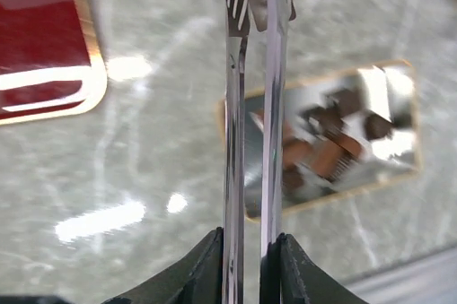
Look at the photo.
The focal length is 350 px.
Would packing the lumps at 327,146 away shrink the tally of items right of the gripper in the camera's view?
yes
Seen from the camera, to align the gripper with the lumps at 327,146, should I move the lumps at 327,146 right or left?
left
